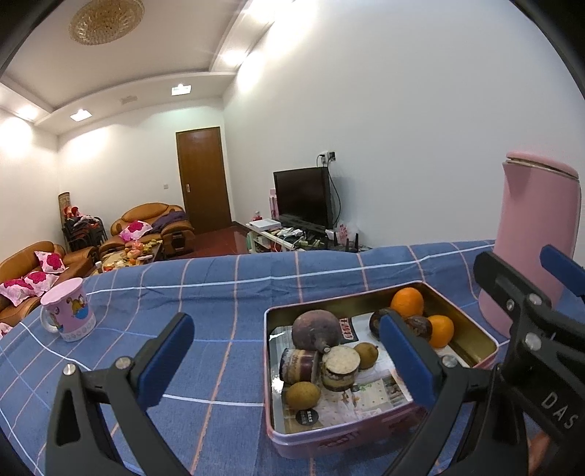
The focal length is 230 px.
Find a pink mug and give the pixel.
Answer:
(67, 314)

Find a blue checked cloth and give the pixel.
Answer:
(227, 293)

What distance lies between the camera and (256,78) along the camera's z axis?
2.280m

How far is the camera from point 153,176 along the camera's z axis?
349.8 centimetres

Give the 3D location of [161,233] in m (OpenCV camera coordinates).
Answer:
(-1.824, -0.248, 2.909)

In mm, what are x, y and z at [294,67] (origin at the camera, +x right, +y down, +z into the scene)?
(80, -1708, 1582)

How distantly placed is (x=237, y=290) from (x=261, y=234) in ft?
5.904

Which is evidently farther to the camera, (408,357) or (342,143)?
(342,143)

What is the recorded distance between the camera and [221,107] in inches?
148.83

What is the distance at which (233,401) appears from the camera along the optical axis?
16.8cm

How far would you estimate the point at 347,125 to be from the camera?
4.340ft

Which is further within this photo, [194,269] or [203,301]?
[194,269]

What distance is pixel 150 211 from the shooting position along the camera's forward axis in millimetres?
3301

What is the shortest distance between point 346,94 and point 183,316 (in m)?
1.639

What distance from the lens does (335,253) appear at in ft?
1.066

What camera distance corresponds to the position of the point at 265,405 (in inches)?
4.77

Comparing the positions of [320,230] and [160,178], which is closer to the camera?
[320,230]

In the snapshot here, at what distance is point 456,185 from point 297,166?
1487mm

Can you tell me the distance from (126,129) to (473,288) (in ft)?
16.031

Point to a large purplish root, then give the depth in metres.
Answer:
(315, 329), 0.202 metres
